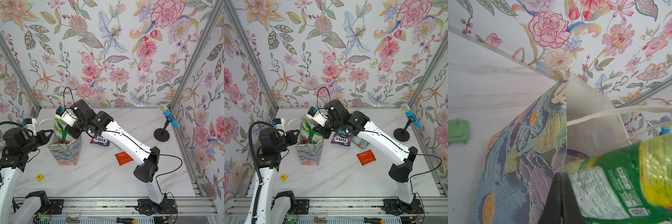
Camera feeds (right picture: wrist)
**how far left or right do the fingers have to go to be in line with the flower-printed paper bag at (519, 165)
I need it in m.**
Around 0.042 meters to the left.

**How far to go forward till I'm level with the flower-printed paper bag at (519, 165)? I need it in m.**
Something like 0.031 meters.

